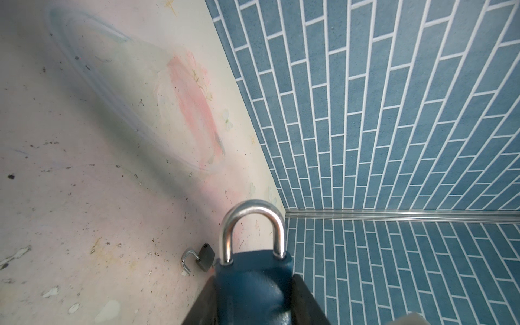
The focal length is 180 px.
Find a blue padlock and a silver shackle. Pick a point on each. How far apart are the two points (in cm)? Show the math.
Blue padlock: pixel (253, 275), depth ≈ 8.0 cm
Silver shackle: pixel (250, 207), depth ≈ 8.4 cm
Difference in the image plane ≈ 2.8 cm
Depth difference = 8.4 - 8.0 = 0.4 cm
Straight-line distance = √(difference in the image plane² + depth difference²) = √(2.8² + 0.4²) = 2.8 cm
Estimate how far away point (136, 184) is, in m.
0.21
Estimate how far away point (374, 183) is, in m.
0.66
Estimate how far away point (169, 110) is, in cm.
25.8
